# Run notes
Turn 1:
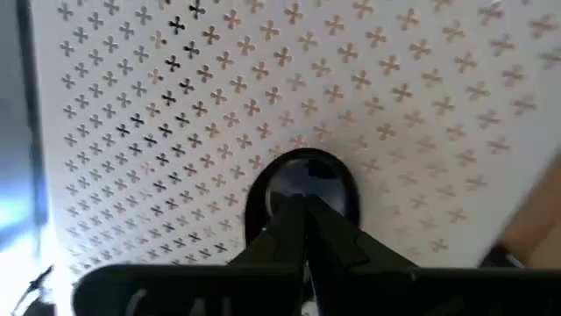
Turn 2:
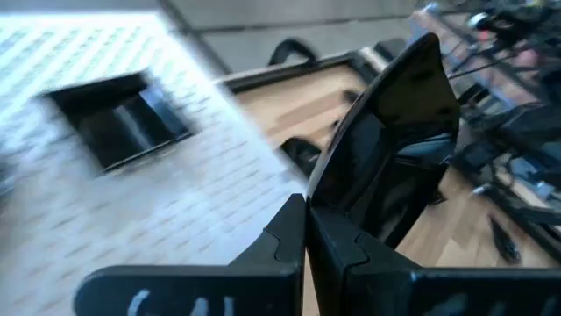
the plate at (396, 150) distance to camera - 125 mm
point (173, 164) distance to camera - 176 mm
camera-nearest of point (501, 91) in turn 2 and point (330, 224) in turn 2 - point (330, 224) in turn 2
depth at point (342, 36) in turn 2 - 3234 mm
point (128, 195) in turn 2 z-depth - 154 mm
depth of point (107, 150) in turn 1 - 147 mm
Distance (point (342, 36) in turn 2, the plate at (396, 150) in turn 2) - 3473 mm
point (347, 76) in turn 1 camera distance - 105 mm
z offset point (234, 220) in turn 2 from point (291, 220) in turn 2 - 91 mm
